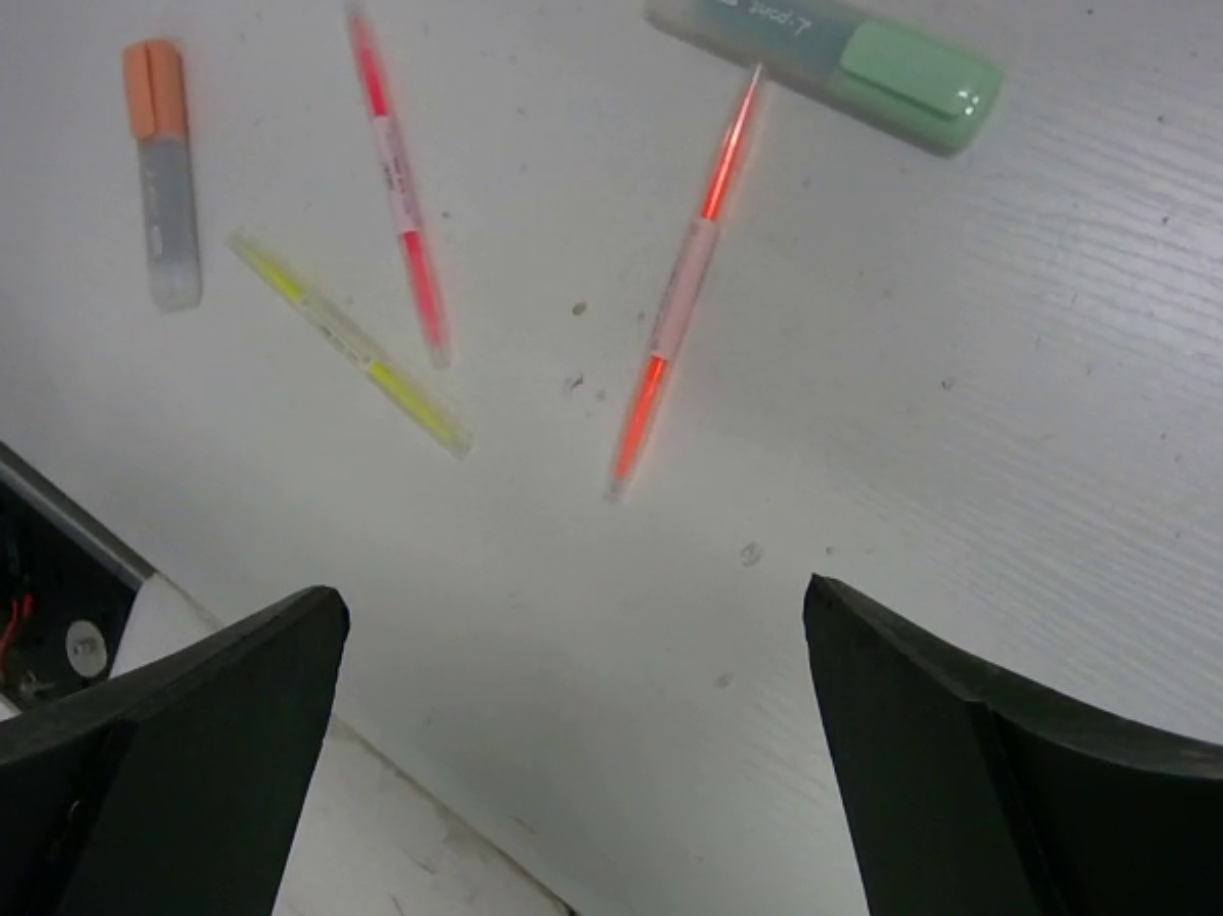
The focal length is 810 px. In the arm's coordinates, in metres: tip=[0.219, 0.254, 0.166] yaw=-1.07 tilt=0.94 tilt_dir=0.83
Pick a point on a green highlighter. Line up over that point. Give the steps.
Green highlighter: at (909, 82)
Where the gripper would land: (753, 549)
Gap right in the picture ≈ 0.054 m
Gap up in the picture ≈ 0.140 m
Picture right, in the arm's axes = (cos(yaw), sin(yaw)) = (cos(-1.07), sin(-1.07)) = (0.480, -0.877)
Picture up, in the arm's axes = (-sin(yaw), cos(yaw)) = (0.877, 0.480)
Move = gap right · picture right + gap up · picture up = 0.054 · (0.480, -0.877) + 0.140 · (0.877, 0.480) = (0.149, 0.020) m
Goal = tip + move = (0.219, 0.254) + (0.149, 0.020) = (0.368, 0.274) m
Length of the move = √(0.149² + 0.020²) = 0.150 m
Lined up to begin with (within 0.02 m)? 0.150 ≥ 0.02, so no
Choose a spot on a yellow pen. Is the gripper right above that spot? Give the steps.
Yellow pen: at (313, 305)
Where the gripper would land: (753, 549)
Gap right in the picture ≈ -0.186 m
Gap up in the picture ≈ 0.102 m
Picture right, in the arm's axes = (cos(yaw), sin(yaw)) = (cos(-1.07), sin(-1.07)) = (0.480, -0.877)
Picture up, in the arm's axes = (-sin(yaw), cos(yaw)) = (0.877, 0.480)
Move = gap right · picture right + gap up · picture up = -0.186 · (0.480, -0.877) + 0.102 · (0.877, 0.480) = (0.000, 0.212) m
Goal = tip + move = (0.219, 0.254) + (0.000, 0.212) = (0.219, 0.466) m
Length of the move = √(0.000² + 0.212²) = 0.212 m
Lined up (within 0.02 m)? 0.212 ≥ 0.02, so no
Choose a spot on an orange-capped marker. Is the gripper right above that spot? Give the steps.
Orange-capped marker: at (154, 66)
Where the gripper would land: (753, 549)
Gap right in the picture ≈ -0.261 m
Gap up in the picture ≈ 0.213 m
Picture right, in the arm's axes = (cos(yaw), sin(yaw)) = (cos(-1.07), sin(-1.07)) = (0.480, -0.877)
Picture up, in the arm's axes = (-sin(yaw), cos(yaw)) = (0.877, 0.480)
Move = gap right · picture right + gap up · picture up = -0.261 · (0.480, -0.877) + 0.213 · (0.877, 0.480) = (0.062, 0.331) m
Goal = tip + move = (0.219, 0.254) + (0.062, 0.331) = (0.281, 0.585) m
Length of the move = √(0.062² + 0.331²) = 0.337 m
Lined up (within 0.02 m)? 0.337 ≥ 0.02, so no
